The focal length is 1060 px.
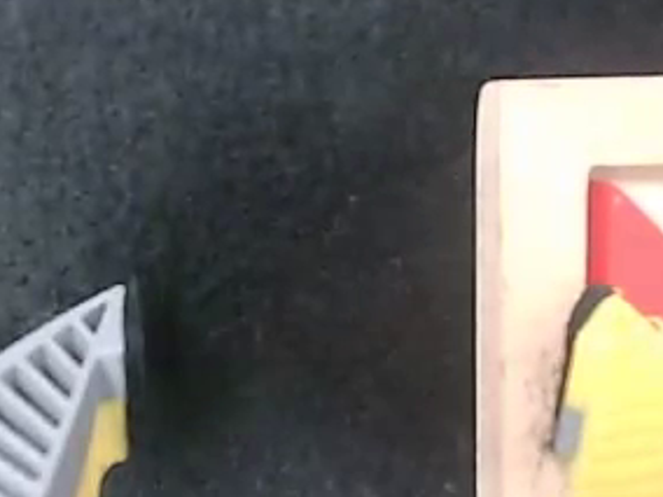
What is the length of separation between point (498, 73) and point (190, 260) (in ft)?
0.137

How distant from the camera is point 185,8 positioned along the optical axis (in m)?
0.118

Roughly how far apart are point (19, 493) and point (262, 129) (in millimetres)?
50

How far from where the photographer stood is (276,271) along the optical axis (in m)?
0.126

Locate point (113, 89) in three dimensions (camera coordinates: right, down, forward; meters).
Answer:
(-0.025, -0.018, 0.118)

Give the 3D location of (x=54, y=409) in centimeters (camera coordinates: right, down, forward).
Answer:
(-2.7, 1.6, 10.2)

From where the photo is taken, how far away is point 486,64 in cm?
12.5

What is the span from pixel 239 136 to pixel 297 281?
0.061 ft

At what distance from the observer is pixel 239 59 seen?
12.0cm

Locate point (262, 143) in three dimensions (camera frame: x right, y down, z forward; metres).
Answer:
(-0.008, -0.012, 0.122)

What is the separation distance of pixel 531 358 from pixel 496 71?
0.108 ft

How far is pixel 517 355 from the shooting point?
0.125m

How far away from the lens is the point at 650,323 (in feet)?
0.376

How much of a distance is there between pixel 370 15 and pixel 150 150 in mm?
30

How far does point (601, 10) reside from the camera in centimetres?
12.6

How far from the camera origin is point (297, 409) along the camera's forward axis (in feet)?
0.427

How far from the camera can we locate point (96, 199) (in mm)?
121
